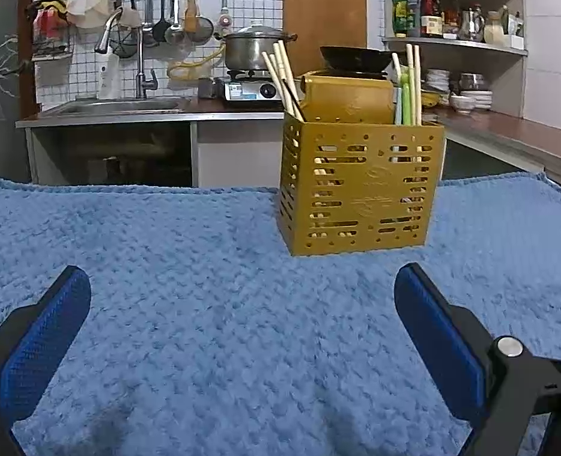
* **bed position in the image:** not found
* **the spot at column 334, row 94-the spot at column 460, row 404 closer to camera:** the spot at column 460, row 404
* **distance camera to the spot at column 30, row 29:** 1277 mm
